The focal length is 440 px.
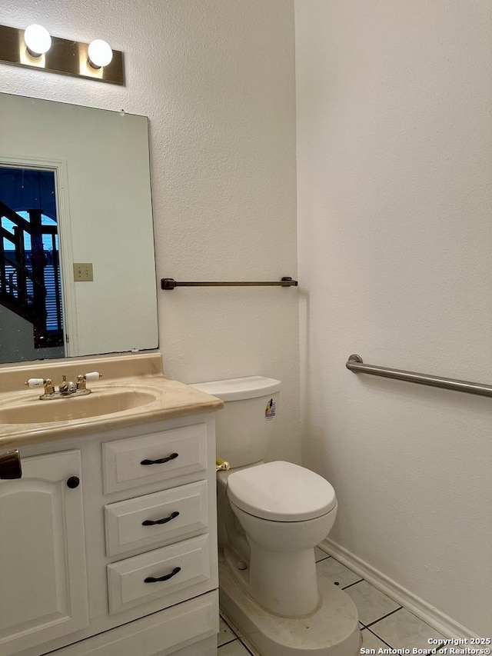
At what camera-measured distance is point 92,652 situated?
1.14m

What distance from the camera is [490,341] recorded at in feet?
4.12

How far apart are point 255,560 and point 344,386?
0.74 m

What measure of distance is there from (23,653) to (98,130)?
1.57 meters

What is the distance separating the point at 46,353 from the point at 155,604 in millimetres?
859

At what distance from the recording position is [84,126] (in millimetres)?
1533

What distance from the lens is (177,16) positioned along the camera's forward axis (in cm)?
169

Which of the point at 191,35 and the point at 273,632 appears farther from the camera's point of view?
the point at 191,35

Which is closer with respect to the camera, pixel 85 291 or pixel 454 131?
pixel 454 131

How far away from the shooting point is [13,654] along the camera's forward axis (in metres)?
1.06

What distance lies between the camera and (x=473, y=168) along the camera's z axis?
1271mm

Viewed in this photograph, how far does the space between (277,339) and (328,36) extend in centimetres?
127

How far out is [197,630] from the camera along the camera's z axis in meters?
1.28

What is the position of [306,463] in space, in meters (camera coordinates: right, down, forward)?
(0.28, 0.64, 2.06)

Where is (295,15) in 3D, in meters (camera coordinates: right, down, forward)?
(0.22, -1.40, 1.97)

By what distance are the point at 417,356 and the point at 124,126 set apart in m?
1.33

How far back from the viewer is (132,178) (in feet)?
5.32

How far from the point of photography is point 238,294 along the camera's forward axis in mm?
1892

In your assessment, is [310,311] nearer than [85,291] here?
No

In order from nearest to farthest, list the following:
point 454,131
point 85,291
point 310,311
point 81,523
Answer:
point 81,523 → point 454,131 → point 85,291 → point 310,311

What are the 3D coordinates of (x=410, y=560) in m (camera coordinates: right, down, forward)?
(0.57, 0.81, 1.53)

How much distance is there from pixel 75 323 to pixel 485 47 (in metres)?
1.52

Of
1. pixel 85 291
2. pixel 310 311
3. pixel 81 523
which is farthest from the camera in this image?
pixel 310 311
